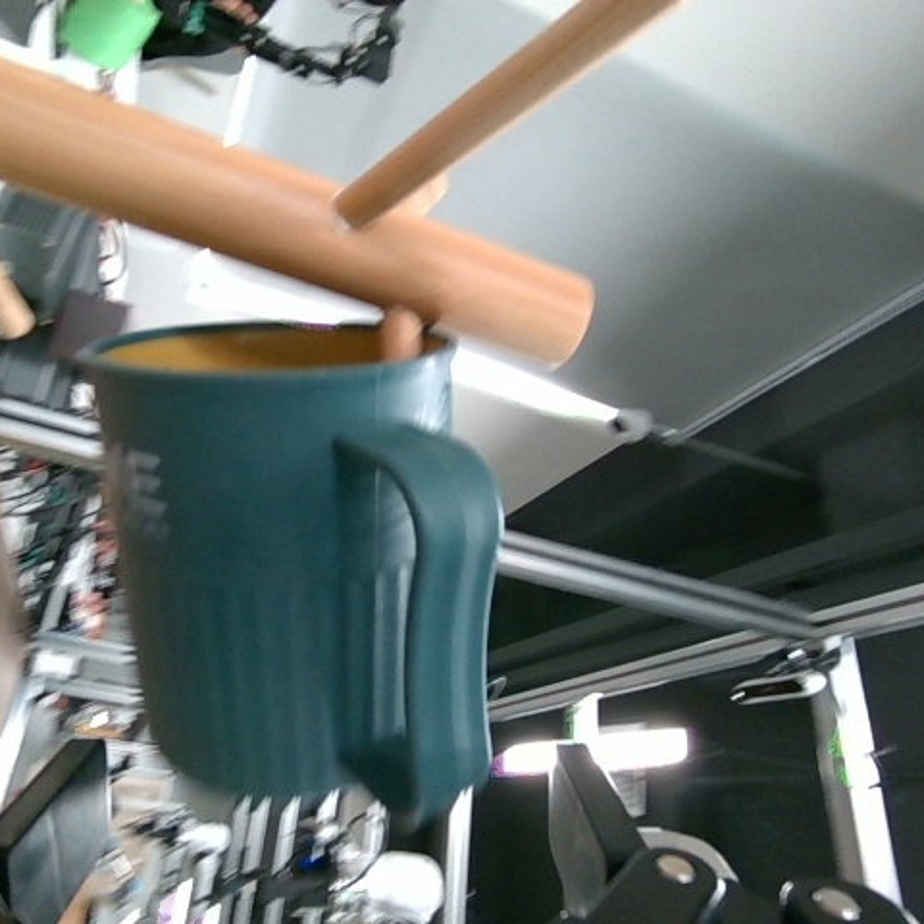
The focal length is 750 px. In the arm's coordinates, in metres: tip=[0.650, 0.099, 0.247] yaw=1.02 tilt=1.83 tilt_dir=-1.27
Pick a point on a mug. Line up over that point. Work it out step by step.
Mug: pixel (308, 524)
Where the gripper would land: (334, 752)
Gap right in the image: about 0.041 m (as if seen from straight overhead; perspective puts the point's pixel left of the landing spot)
Gap up in the image: about -0.029 m (as if seen from straight overhead; perspective puts the point's pixel above the landing spot)
Image right, in the arm's axes = (cos(yaw), sin(yaw)) = (cos(1.02), sin(1.02)) = (0.523, 0.852)
Image up, in the arm's axes = (-sin(yaw), cos(yaw)) = (-0.852, 0.523)
Move = gap right * image right + gap up * image up = 0.041 * (0.523, 0.852) + (-0.029) * (-0.852, 0.523) = (0.046, 0.020) m
Target = tip + move = (0.650, 0.099) + (0.046, 0.020) = (0.696, 0.119) m
Distance to move = sqrt(0.046^2 + 0.020^2) = 0.050 m
Lined up before moving (within 0.02 m)? 0.050 >= 0.02, so no
